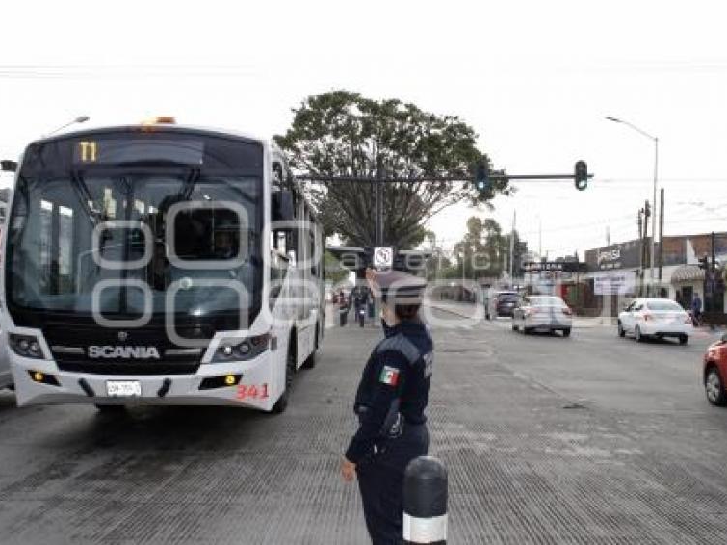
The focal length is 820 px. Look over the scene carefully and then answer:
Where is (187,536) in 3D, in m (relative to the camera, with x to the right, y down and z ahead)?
(-1.17, 1.76, 5.43)

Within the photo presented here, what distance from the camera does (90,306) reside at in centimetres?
769

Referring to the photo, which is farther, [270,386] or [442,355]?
[442,355]

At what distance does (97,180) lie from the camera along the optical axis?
26.6 feet

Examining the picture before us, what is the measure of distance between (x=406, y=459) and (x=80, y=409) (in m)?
7.84

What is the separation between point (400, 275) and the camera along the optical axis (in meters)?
4.24

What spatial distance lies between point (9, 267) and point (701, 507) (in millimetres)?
6528

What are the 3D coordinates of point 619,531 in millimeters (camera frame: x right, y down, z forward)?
(1769, 1786, 5632)

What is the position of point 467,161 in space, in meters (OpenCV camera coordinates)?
(5.04, -5.39, 39.50)

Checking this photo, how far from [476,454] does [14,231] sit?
5.05m

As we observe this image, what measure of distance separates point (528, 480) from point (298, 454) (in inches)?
90.0

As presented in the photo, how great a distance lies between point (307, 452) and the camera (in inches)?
321

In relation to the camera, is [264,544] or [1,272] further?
[1,272]

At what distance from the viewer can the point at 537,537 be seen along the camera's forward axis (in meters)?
5.48

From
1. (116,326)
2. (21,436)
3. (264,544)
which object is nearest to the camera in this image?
(264,544)

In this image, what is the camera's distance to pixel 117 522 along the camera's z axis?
5767 mm

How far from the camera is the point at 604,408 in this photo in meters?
11.3

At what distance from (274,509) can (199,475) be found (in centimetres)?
134

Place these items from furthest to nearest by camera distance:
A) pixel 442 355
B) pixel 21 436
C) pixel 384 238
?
pixel 384 238, pixel 442 355, pixel 21 436

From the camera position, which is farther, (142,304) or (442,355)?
(442,355)

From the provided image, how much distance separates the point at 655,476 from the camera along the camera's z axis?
23.9 ft

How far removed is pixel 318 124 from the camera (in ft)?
128

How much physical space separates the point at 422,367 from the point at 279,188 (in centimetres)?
517
